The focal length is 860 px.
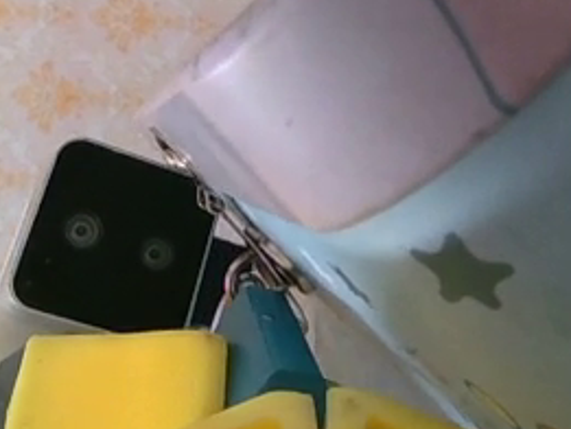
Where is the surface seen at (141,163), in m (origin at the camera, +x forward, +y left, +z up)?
(0.205, 0.034, 0.013)

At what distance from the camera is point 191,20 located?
74.8 cm

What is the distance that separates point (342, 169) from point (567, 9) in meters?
0.021

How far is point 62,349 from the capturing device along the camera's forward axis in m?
0.127

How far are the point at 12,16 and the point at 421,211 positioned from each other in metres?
0.717

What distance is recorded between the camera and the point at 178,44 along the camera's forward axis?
745mm

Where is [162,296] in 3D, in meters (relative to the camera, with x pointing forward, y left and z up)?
(0.204, 0.028, -0.018)

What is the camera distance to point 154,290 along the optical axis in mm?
203

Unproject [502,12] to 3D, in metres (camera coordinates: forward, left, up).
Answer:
(0.063, -0.016, 0.015)

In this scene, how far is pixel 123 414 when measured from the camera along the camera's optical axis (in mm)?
117

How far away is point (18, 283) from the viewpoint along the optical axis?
0.191 metres

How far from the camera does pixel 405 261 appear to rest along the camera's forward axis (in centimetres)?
7.2

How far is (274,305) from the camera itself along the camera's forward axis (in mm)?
120

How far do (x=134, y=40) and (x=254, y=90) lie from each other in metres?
0.699

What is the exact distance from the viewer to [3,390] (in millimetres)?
148

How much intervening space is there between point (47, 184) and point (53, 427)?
87mm
